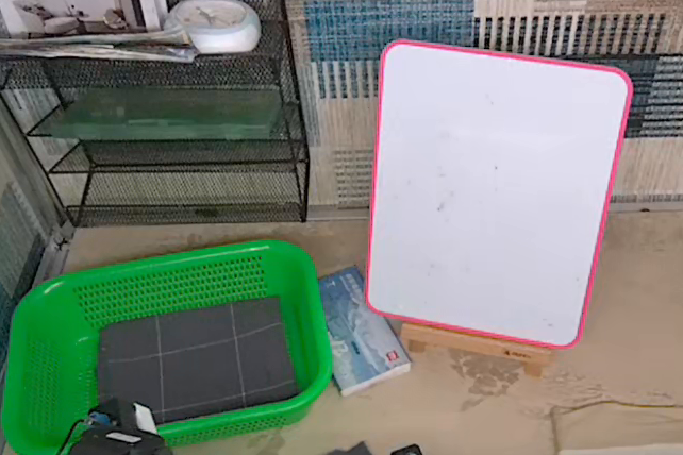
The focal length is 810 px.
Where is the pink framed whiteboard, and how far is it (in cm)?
(455, 201), 95.6 cm
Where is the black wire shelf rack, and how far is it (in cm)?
(215, 135), 95.3 cm
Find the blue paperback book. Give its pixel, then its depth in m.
(369, 352), 1.046 m
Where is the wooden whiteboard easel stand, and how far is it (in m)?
(534, 359), 0.999 m
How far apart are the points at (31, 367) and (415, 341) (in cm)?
47.4
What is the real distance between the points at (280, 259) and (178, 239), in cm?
22.5
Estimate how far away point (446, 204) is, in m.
0.962
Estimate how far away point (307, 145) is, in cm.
115.2
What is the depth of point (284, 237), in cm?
120.1
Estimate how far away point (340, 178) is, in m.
1.216
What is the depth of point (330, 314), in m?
1.088
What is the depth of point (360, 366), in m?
1.033
